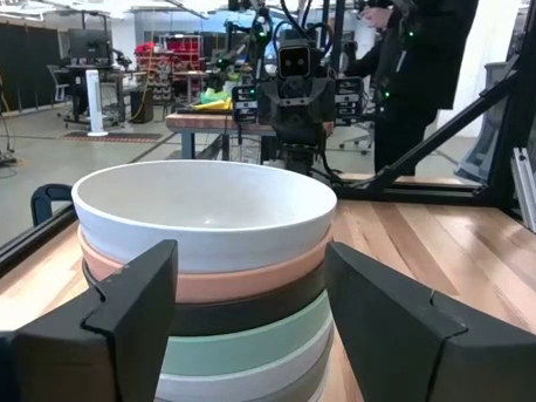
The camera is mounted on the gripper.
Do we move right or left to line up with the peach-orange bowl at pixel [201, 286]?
left
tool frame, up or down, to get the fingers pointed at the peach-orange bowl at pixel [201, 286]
down
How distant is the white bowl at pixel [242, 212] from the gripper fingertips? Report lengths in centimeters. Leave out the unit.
18.5
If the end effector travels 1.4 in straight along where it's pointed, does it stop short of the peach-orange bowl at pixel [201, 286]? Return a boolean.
True
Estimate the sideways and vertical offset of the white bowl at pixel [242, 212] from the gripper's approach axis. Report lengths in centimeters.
right 0.4, down 5.8
